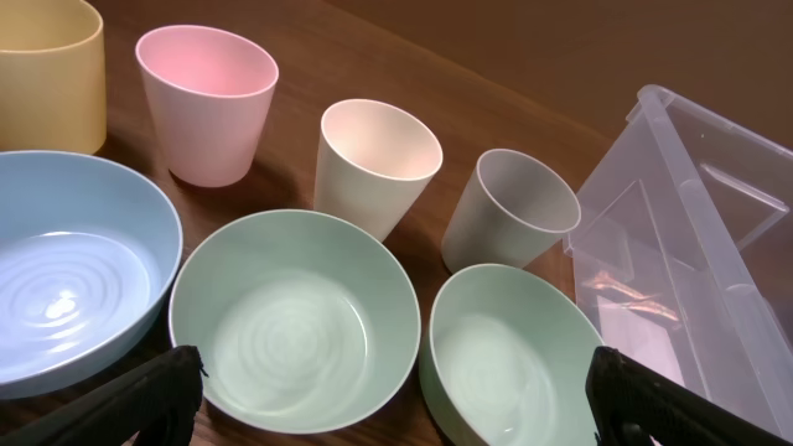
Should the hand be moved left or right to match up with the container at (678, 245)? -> It's right for the container at (678, 245).
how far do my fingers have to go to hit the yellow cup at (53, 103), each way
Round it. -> 0.19 m left, 0.04 m up and 0.15 m forward in the hand's frame.
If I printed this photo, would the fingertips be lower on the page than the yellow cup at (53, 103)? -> Yes.
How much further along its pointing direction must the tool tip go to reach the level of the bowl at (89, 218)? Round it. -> That'd be 0.13 m.
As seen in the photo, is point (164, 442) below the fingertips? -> Yes.
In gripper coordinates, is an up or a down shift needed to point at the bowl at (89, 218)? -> To aim directly at the bowl at (89, 218), the end effector must shift, in its own frame, down.
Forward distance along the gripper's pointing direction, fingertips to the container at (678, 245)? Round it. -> I'd say 0.13 m.
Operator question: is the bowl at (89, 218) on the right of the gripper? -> No.
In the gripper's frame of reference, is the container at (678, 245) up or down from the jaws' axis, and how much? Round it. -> In the tool frame, the vertical correction needed to align with the container at (678, 245) is 0.04 m down.
